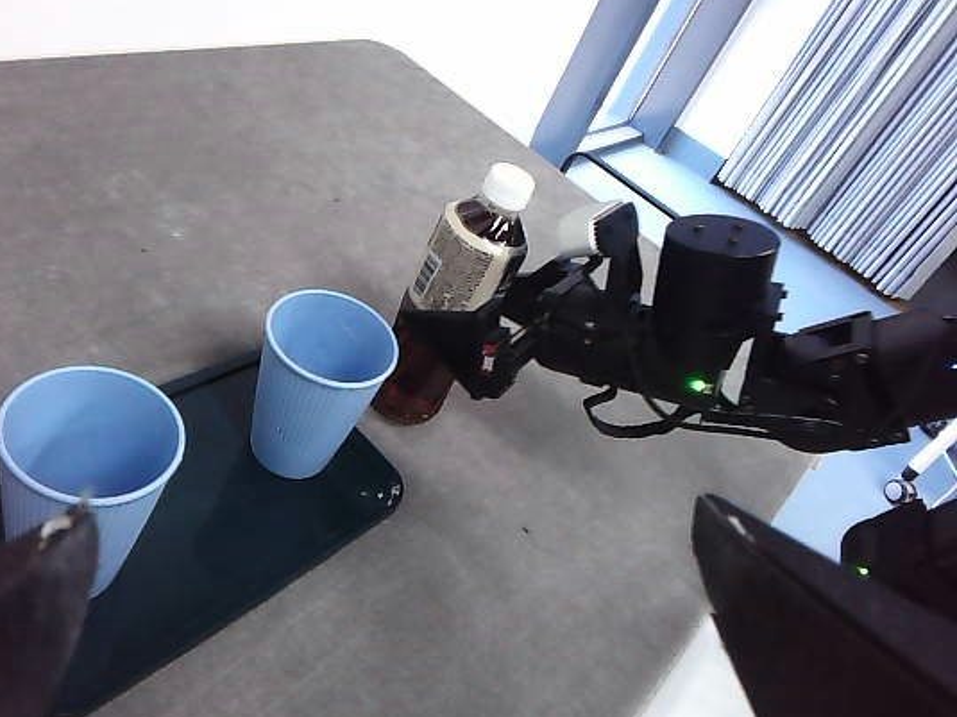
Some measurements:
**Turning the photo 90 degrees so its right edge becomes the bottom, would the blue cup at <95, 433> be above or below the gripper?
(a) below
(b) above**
b

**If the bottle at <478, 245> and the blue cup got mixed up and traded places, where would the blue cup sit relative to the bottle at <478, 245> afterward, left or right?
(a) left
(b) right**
b

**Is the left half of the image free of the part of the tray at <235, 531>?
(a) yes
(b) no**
b

